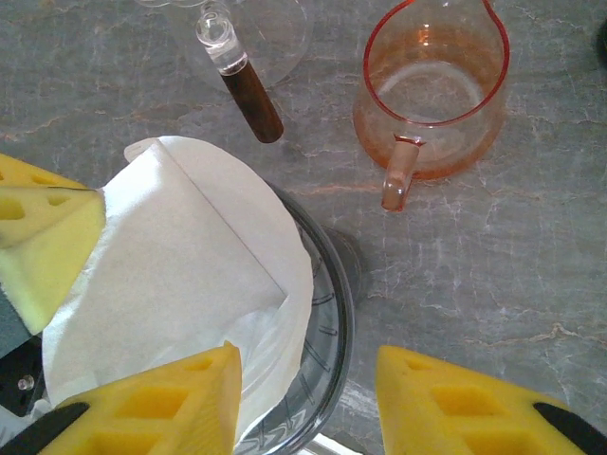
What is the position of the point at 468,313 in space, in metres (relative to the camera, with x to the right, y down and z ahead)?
(0.114, 0.063, 0.263)

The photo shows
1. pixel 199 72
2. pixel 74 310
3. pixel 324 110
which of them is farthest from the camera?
pixel 199 72

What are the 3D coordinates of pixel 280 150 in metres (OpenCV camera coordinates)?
(-0.022, -0.062, 0.309)

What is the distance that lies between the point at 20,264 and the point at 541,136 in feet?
0.98

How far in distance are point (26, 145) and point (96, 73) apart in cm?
10.9

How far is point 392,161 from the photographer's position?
213mm

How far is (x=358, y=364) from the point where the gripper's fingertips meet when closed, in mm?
204

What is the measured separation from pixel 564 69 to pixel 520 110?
0.04 metres

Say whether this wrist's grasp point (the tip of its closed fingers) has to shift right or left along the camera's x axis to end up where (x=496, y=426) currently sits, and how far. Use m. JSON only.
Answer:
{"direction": "right", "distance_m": 0.029}

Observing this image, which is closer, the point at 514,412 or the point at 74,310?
the point at 514,412

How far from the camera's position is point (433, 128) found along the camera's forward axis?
19.6 cm

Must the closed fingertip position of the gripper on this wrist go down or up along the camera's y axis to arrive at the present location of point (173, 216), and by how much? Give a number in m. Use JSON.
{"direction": "up", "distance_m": 0.038}

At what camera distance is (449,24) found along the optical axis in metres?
0.22

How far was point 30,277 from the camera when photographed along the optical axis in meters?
0.09

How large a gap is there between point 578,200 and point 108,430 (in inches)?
11.53

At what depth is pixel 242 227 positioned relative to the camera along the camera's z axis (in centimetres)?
13.0

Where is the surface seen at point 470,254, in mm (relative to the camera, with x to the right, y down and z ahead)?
(117, 22, 265)

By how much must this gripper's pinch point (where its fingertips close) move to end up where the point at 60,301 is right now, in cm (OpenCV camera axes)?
(-7.1, -1.3, 1.2)

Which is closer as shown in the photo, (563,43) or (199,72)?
(563,43)

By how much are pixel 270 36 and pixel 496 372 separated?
1.042ft

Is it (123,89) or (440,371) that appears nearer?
(440,371)

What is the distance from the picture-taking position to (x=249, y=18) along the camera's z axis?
325mm

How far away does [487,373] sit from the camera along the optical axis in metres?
0.26

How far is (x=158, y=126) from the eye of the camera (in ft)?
1.12

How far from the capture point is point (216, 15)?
0.22 metres

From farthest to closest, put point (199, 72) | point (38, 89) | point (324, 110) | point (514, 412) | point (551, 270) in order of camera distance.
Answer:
1. point (38, 89)
2. point (199, 72)
3. point (324, 110)
4. point (551, 270)
5. point (514, 412)

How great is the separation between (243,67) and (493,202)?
0.635 feet
